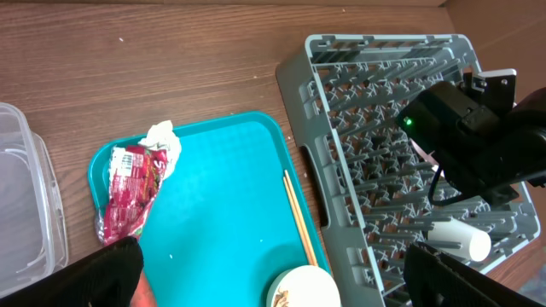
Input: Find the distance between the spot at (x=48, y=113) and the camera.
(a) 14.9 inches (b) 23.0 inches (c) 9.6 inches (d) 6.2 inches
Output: a
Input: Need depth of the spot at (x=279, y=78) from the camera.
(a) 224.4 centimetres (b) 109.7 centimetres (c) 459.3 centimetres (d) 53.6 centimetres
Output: d
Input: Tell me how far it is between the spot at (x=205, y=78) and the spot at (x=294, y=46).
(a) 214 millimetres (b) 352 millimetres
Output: a
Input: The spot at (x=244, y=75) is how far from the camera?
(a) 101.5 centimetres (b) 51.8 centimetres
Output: b
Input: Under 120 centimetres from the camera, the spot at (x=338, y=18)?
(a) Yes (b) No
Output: a
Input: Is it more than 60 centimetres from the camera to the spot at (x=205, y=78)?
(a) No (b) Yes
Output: a
